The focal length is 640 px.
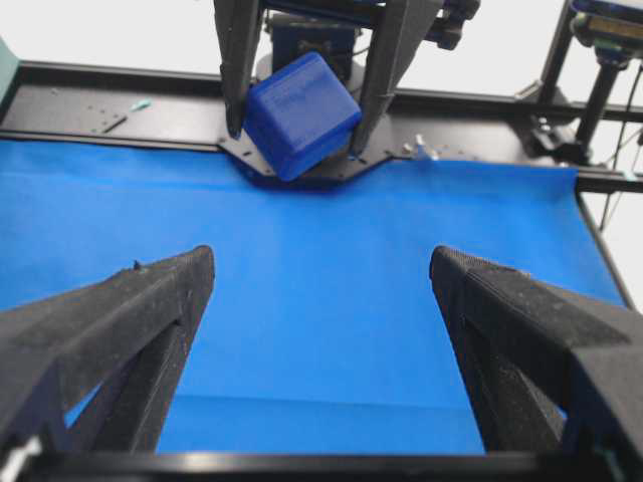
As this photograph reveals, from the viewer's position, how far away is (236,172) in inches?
28.27

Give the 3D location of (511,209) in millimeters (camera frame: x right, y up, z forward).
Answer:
(221, 31, 704)

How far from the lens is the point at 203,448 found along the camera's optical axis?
17.99 inches

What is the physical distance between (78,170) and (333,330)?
35.2 cm

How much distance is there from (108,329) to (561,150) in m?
0.80

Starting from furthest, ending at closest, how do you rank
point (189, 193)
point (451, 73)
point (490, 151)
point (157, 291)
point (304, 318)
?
point (451, 73), point (490, 151), point (189, 193), point (304, 318), point (157, 291)

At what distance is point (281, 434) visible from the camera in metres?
0.47

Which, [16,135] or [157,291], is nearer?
[157,291]

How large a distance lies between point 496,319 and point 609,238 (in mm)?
633

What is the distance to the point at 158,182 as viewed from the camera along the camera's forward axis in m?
0.70

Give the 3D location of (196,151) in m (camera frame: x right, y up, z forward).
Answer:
(-0.132, 0.100, 0.740)

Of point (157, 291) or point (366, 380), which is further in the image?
point (366, 380)

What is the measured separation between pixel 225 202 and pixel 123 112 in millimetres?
240

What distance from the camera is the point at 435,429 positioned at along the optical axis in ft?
1.58

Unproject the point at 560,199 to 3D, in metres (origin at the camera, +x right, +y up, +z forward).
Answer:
(0.282, 0.043, 0.724)

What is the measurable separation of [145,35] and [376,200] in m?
0.53

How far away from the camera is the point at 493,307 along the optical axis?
0.12 m

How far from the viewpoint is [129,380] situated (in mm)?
134

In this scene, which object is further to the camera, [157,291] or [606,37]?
[606,37]

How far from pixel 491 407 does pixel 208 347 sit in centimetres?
42.2

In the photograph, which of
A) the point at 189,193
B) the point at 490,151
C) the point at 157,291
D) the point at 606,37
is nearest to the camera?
the point at 157,291

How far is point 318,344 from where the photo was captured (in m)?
0.54

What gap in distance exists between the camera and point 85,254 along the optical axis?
60.6 cm
